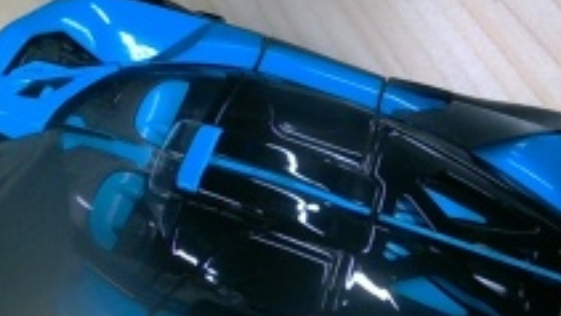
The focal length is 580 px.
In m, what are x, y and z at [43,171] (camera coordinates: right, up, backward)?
(-0.032, -0.002, -0.078)

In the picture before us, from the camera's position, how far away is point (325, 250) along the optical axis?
0.090m

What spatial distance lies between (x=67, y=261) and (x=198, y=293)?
0.020m

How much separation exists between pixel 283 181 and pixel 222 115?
17 mm

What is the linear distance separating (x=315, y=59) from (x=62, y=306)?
0.061 meters

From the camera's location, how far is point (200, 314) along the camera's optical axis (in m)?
0.091

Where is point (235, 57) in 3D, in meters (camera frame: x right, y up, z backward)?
(-0.008, 0.019, -0.108)

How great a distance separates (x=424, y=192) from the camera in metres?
0.094

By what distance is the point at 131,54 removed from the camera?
0.109 m

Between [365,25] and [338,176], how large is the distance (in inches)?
2.43

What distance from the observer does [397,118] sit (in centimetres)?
10.1

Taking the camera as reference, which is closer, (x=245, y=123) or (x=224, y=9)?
(x=245, y=123)

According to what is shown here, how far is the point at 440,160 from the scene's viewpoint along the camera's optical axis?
0.313 feet

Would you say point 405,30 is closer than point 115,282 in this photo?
No

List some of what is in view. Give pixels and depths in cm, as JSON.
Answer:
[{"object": "car", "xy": [285, 242], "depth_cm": 9.1}]

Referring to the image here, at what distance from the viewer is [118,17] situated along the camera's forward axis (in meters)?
0.111

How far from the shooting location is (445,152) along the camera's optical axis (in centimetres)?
9.6

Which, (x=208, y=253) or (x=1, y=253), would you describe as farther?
(x=208, y=253)
